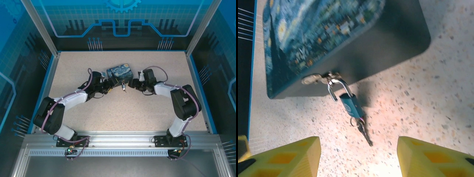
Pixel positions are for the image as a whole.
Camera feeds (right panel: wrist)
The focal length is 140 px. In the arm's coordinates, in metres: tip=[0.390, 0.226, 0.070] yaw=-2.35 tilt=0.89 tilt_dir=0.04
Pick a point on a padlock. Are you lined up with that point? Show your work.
Padlock: pixel (350, 105)
Where the gripper would land if lowered straight down: (400, 131)
Offset right in the image ~ -0.042 m
Offset up in the image ~ 0.025 m
Image right, in the arm's axes = (cos(yaw), sin(yaw)) = (cos(-2.35), sin(-2.35)) = (-0.703, -0.711)
Image up, in the arm's axes = (-sin(yaw), cos(yaw)) = (0.711, -0.703)
Move = offset right * image right + offset up * image up = -0.042 * (-0.703, -0.711) + 0.025 * (0.711, -0.703) = (0.047, 0.012) m
Target = tip + move = (0.390, 0.226) + (0.047, 0.012) = (0.437, 0.238) m
Length of the move = sqrt(0.047**2 + 0.012**2) = 0.049 m
Lined up (within 0.02 m)? 0.049 >= 0.02, so no
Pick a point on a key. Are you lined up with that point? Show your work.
Key: pixel (364, 134)
Where the gripper would land if lowered straight down: (400, 131)
Offset right in the image ~ -0.042 m
Offset up in the image ~ -0.008 m
Image right, in the arm's axes = (cos(yaw), sin(yaw)) = (cos(-2.35), sin(-2.35)) = (-0.703, -0.711)
Image up, in the arm's axes = (-sin(yaw), cos(yaw)) = (0.711, -0.703)
Move = offset right * image right + offset up * image up = -0.042 * (-0.703, -0.711) + (-0.008) * (0.711, -0.703) = (0.024, 0.035) m
Target = tip + move = (0.390, 0.226) + (0.024, 0.035) = (0.414, 0.261) m
Length of the move = sqrt(0.024**2 + 0.035**2) = 0.042 m
Lined up (within 0.02 m)? 0.042 >= 0.02, so no
